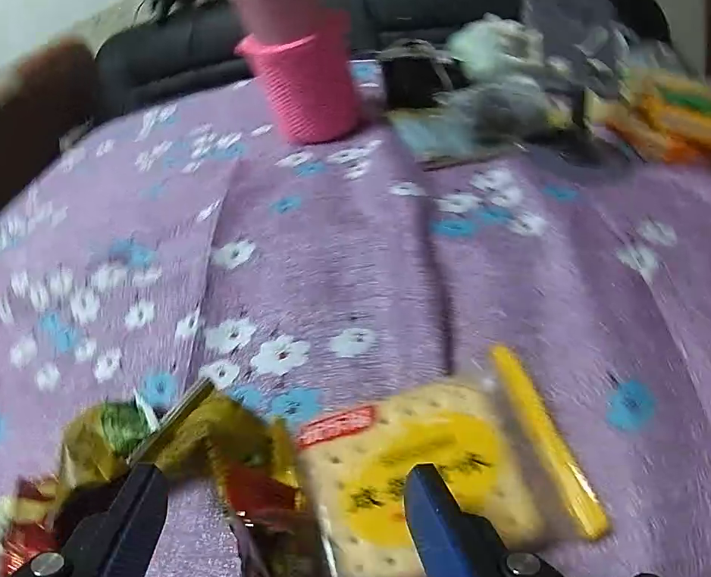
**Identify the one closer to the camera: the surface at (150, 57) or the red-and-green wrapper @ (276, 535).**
red-and-green wrapper @ (276, 535)

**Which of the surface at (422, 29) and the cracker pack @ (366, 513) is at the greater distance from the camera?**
surface at (422, 29)

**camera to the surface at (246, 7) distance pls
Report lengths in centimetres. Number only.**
30.9

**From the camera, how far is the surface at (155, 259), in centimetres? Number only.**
29.3

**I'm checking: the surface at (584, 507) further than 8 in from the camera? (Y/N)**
N

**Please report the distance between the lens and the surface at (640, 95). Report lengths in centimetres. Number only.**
28.9

